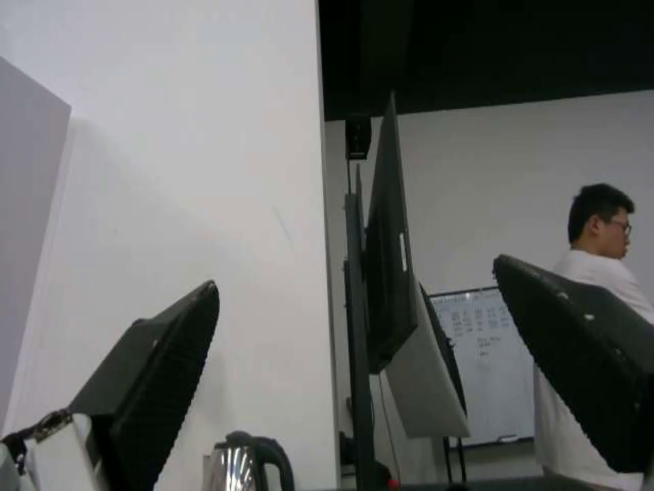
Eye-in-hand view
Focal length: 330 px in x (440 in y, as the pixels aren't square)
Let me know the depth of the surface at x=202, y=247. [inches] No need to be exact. 40in
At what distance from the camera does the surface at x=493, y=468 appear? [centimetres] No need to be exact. 252cm
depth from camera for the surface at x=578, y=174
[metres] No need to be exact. 3.28m
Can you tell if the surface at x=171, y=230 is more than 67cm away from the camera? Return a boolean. True
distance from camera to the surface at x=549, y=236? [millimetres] 3095mm
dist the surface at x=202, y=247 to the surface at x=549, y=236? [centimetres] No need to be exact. 323cm
